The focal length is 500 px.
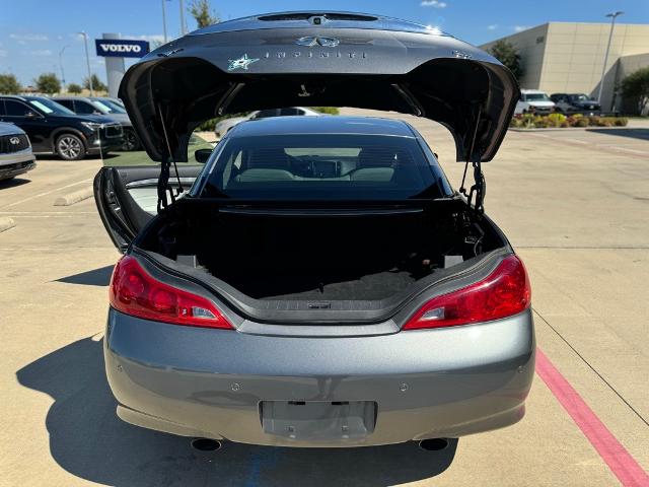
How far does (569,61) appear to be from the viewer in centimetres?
5094

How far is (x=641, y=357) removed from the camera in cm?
324

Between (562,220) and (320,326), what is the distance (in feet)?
20.0

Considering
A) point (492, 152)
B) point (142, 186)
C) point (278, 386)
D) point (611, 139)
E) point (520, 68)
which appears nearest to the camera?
point (278, 386)

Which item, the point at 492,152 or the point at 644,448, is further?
the point at 492,152

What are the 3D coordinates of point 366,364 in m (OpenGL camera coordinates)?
(0.15, -0.43, -1.77)

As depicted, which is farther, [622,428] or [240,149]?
[240,149]

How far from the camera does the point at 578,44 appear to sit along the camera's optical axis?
166 ft

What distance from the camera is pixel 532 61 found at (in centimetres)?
5381

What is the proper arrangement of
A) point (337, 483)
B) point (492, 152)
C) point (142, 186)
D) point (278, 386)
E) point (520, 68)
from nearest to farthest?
point (278, 386) < point (337, 483) < point (492, 152) < point (142, 186) < point (520, 68)

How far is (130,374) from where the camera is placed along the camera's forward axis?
192 cm

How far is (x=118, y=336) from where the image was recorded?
1.96 metres

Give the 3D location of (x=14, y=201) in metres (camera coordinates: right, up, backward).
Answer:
(-5.18, 0.70, -8.38)

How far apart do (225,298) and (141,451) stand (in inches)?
39.6

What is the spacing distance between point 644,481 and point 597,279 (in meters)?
2.84

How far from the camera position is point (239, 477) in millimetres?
2223

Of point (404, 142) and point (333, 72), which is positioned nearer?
point (333, 72)

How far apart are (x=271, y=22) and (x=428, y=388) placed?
5.22 feet

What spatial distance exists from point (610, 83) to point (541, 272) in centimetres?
5570

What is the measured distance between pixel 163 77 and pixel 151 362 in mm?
1364

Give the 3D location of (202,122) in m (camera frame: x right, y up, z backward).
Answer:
(-0.78, 0.78, -3.21)

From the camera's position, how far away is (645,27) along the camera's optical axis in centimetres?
5116

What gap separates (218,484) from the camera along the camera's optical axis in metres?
2.17
